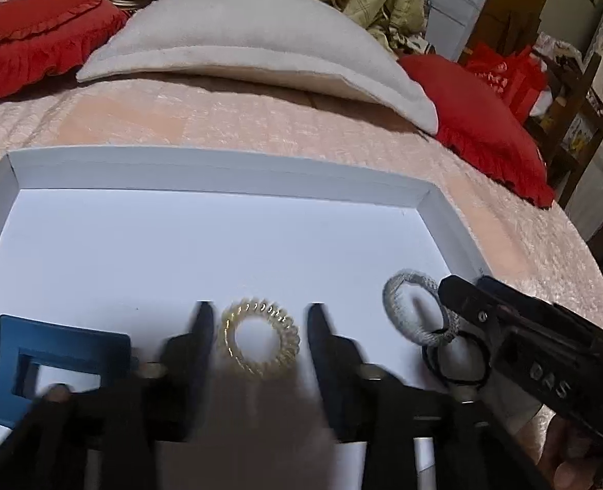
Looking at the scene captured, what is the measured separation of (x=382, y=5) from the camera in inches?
28.73

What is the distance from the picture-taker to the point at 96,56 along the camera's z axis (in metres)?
0.240

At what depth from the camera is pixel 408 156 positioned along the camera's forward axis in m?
0.346

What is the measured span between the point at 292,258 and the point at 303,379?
7.6cm

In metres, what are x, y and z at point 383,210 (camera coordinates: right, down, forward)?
(0.069, -0.028, 0.260)

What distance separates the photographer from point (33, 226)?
14.2 cm

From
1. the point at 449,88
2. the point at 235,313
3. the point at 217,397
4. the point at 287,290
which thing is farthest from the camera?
the point at 449,88

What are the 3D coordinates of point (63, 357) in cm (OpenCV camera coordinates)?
(-9.1, 4.5, 9.2)

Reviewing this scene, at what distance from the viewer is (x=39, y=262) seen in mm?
132

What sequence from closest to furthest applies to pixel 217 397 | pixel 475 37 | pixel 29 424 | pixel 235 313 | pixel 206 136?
1. pixel 29 424
2. pixel 217 397
3. pixel 235 313
4. pixel 206 136
5. pixel 475 37

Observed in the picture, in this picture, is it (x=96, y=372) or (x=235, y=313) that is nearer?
(x=96, y=372)

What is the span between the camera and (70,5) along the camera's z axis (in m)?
0.222

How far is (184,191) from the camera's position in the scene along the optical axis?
19.9 cm

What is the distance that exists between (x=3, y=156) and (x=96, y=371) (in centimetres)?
15.3

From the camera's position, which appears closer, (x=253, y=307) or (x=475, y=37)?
(x=253, y=307)

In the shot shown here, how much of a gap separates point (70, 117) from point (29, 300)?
17.1cm

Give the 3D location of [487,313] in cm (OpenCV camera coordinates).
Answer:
(10.3, 3.7, 15.0)

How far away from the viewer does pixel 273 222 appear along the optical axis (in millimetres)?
208

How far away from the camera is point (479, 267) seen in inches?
8.74

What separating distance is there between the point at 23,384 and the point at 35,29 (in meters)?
0.358

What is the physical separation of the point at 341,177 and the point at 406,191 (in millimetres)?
69

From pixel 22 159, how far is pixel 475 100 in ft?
1.950

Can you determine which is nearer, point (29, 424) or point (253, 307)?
point (29, 424)
